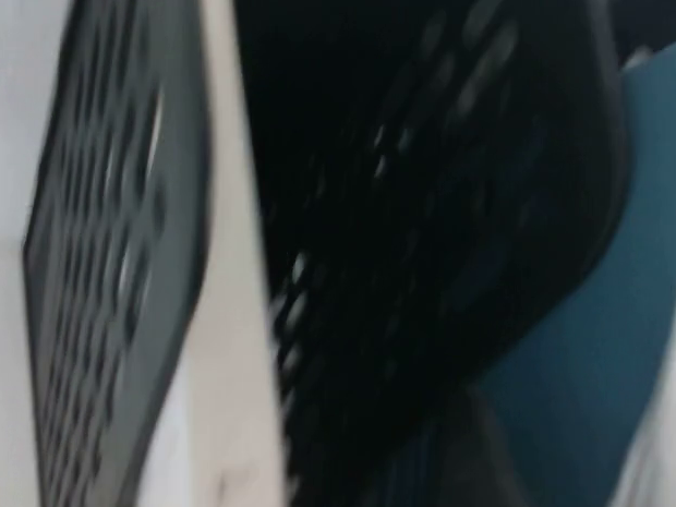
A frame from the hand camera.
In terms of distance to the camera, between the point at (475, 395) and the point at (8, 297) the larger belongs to the point at (8, 297).
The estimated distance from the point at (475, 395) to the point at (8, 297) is 28cm.
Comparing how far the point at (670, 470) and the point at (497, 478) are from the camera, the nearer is the point at (497, 478).
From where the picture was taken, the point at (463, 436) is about 9cm away.
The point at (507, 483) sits 8cm from the camera.
